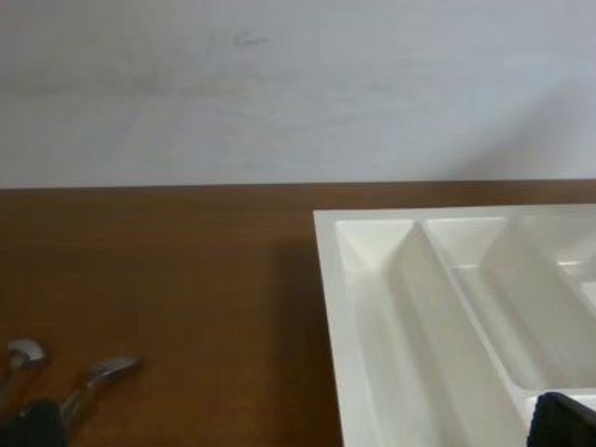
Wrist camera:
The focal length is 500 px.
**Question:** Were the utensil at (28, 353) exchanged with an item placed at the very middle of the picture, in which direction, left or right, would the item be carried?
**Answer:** left

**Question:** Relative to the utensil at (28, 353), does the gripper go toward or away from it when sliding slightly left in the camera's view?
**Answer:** toward

